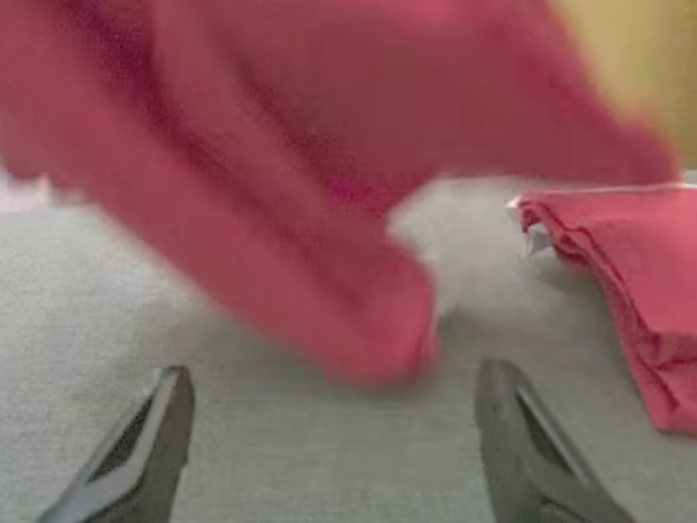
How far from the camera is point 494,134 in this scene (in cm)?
22.1

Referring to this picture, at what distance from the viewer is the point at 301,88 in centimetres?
21.3

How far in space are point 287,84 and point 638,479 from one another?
0.167m

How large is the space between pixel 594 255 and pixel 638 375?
0.048 metres

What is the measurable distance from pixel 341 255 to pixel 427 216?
171 millimetres

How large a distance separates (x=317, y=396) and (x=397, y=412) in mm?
32

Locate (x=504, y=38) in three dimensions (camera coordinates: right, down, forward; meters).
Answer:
(0.042, -0.060, 0.197)

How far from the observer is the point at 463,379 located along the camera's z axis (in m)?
0.269

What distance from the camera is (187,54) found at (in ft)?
0.671

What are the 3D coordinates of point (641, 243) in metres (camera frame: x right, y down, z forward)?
(0.111, -0.006, 0.270)

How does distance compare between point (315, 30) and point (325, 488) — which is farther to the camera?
point (325, 488)

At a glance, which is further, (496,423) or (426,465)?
(426,465)

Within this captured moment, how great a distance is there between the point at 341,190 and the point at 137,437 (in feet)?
0.537

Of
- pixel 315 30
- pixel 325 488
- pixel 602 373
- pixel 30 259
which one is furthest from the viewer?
pixel 30 259

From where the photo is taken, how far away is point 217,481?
8.97 inches

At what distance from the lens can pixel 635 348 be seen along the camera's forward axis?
0.857 feet

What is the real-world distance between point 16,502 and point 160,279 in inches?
5.81

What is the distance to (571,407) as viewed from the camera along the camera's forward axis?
0.254 m

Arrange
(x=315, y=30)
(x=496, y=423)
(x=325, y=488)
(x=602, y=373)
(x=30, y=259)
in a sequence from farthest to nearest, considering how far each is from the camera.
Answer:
(x=30, y=259), (x=602, y=373), (x=325, y=488), (x=315, y=30), (x=496, y=423)

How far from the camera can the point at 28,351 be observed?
299 mm

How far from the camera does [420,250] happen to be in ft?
1.220

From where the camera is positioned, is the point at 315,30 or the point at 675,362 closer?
the point at 315,30

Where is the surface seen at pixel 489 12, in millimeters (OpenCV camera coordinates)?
(37, -65, 192)
